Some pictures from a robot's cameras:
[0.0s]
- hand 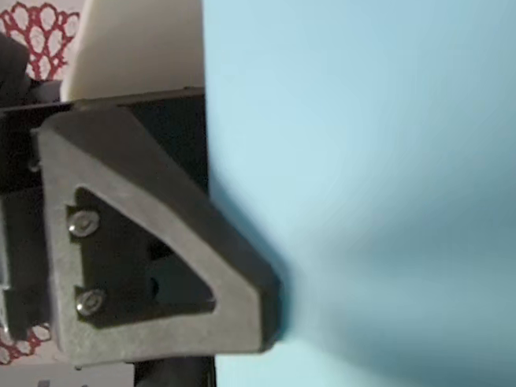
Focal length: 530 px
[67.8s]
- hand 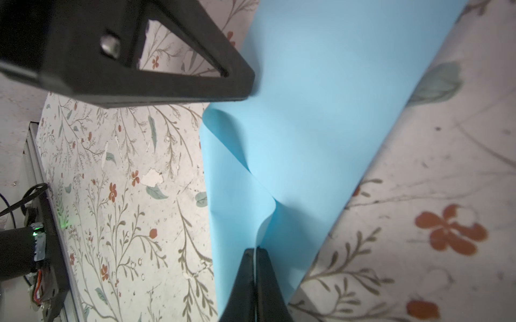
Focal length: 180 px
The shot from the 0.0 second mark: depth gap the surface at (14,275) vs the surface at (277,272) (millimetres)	60
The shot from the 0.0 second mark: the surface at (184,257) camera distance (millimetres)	120
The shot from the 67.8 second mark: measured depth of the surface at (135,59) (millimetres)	86
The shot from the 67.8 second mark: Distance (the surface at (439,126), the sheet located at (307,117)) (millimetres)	49
